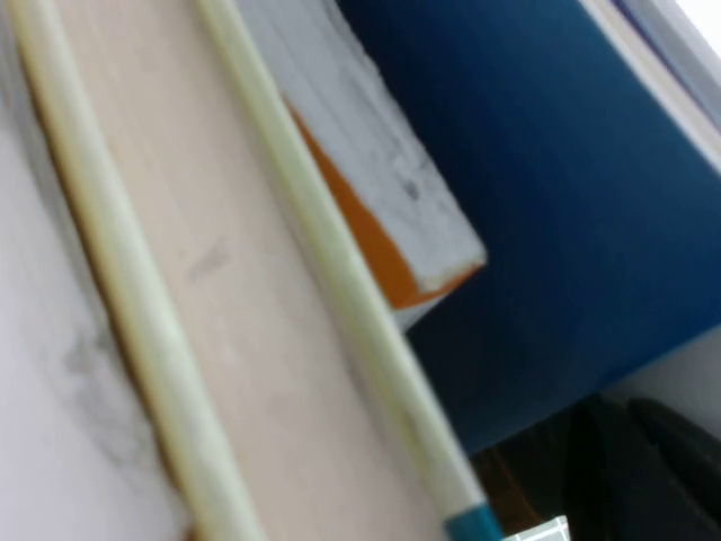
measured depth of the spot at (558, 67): 10.0 centimeters.
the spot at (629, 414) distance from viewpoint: 10.6 centimeters.
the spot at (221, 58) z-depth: 7.6 centimeters.
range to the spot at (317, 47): 9.2 centimeters.
